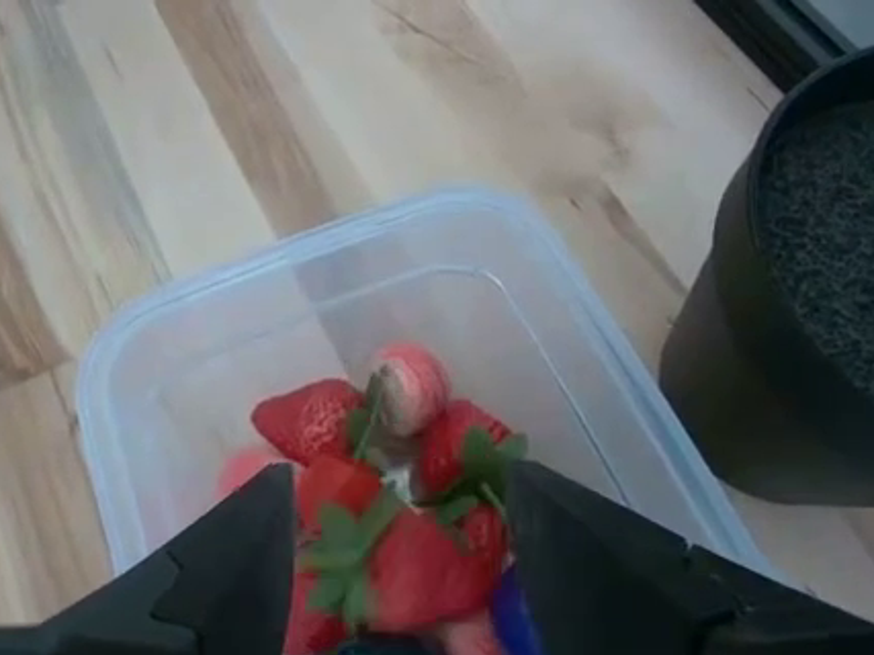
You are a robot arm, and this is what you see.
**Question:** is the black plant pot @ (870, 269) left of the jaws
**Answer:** nope

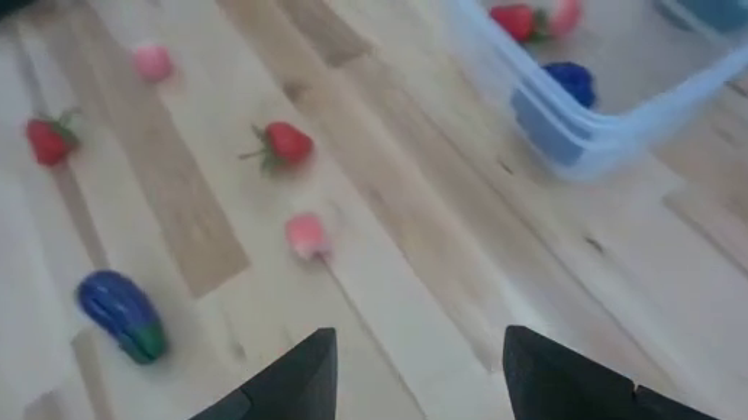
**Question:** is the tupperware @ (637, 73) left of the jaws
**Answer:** nope

